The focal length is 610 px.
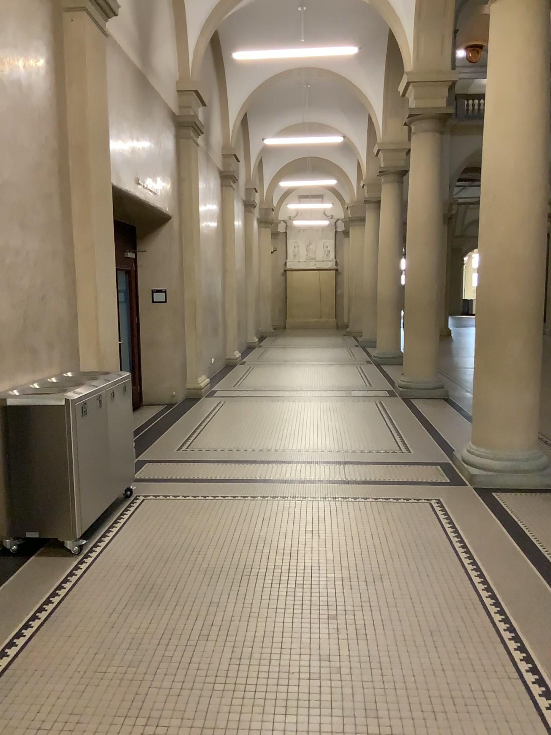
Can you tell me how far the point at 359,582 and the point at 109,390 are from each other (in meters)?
2.25

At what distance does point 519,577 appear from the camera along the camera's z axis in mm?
3387

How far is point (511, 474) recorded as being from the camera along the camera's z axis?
486 centimetres

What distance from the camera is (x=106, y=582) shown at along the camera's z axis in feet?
11.2

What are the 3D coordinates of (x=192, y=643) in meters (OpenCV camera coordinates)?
(-0.38, 1.31, 2.82)

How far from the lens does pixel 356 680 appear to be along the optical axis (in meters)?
2.55

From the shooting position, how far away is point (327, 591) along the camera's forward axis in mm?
3277

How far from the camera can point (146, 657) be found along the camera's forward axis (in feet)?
8.91

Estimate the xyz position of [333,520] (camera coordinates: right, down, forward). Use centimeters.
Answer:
(41, 113, 430)

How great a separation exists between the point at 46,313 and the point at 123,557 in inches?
76.6

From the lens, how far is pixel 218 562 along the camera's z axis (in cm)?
364

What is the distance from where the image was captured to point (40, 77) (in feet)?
14.4

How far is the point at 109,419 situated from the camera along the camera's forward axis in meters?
4.51

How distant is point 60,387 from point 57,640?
183 centimetres

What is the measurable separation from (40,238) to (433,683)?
149 inches

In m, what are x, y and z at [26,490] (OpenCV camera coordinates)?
(-1.56, 0.83, 3.84)

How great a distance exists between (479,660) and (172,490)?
113 inches

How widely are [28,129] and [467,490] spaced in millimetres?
4215
